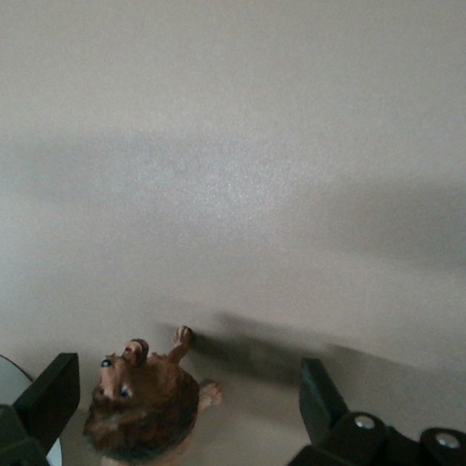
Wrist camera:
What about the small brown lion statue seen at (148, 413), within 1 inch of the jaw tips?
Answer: Nope.
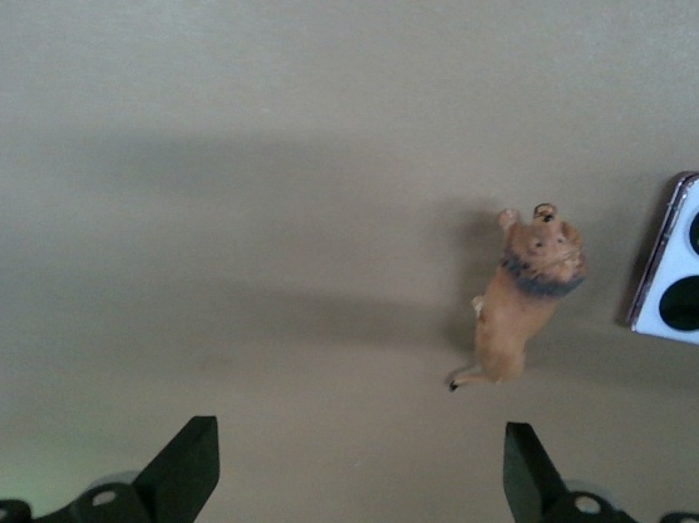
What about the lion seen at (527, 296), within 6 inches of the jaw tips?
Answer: Yep.
